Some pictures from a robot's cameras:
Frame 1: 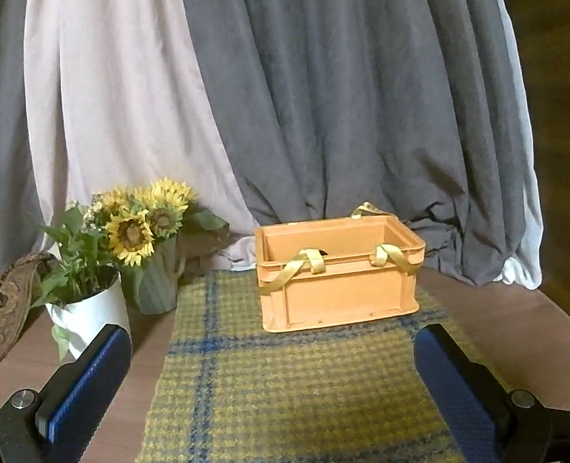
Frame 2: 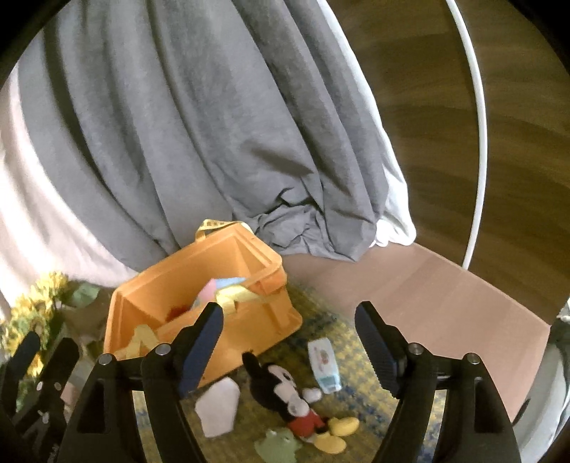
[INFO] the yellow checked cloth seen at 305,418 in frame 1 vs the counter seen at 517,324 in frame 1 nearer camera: the yellow checked cloth
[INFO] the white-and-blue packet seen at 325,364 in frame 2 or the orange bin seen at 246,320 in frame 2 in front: the white-and-blue packet
